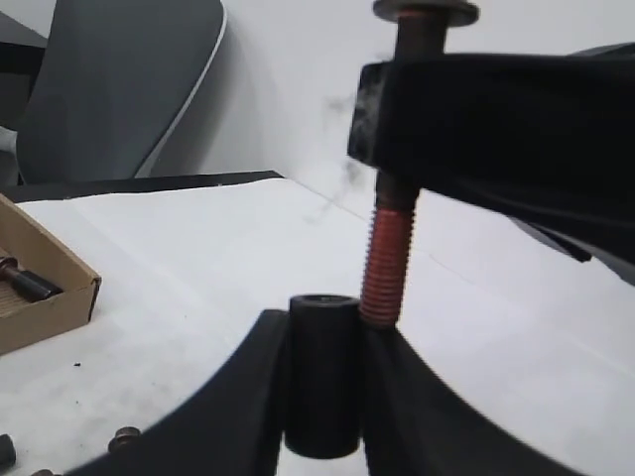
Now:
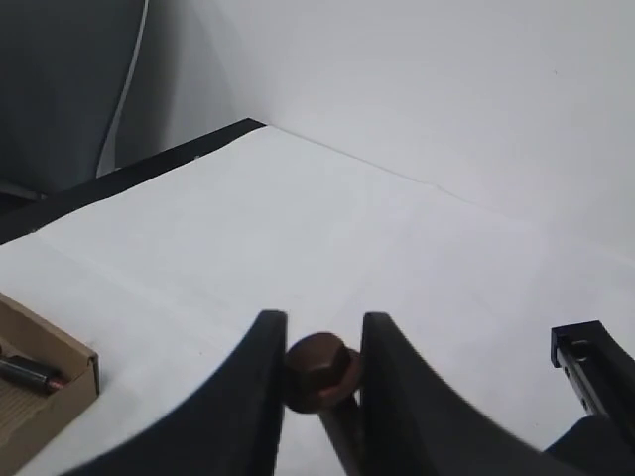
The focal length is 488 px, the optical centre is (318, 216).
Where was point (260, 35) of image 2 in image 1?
[299, 103]
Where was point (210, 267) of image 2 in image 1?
[211, 261]
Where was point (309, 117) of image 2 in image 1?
[325, 178]
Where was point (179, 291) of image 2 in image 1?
[179, 269]
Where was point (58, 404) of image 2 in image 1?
[58, 305]
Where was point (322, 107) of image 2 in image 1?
[339, 171]
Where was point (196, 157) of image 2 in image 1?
[219, 185]
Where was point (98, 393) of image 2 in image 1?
[89, 319]
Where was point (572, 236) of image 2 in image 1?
[544, 322]
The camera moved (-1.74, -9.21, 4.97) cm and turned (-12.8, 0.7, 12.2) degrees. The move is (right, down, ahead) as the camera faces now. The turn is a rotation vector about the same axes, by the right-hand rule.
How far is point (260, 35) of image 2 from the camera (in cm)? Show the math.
Match in image 1: (299, 103)
Lens distortion: small
Corrected for the turn = (299, 103) rotated by (12.8, -0.7, -12.2) degrees = (254, -12)
Disparity in y = -12 - 35 = -47 px
Pixels from centre = -12 - 216 = -228 px
Depth = (focal length * move down - pixels from centre * move ahead) / disparity = (488 * (-9.21) - (-228) * 4.97) / (-47) = (-4494.48 - (-1133.16)) / (-47) = -3361.32 / (-47) = 71.5 cm
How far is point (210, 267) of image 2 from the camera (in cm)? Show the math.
Match in image 1: (211, 261)
Lens distortion: small
Corrected for the turn = (211, 261) rotated by (12.8, -0.7, -12.2) degrees = (205, 175)
Disparity in y = 175 - 267 = -92 px
Pixels from centre = 175 - 216 = -41 px
Depth = (focal length * move down - pixels from centre * move ahead) / disparity = (488 * (-9.21) - (-41) * 4.97) / (-92) = (-4494.48 - (-203.77)) / (-92) = -4290.71 / (-92) = 46.6 cm
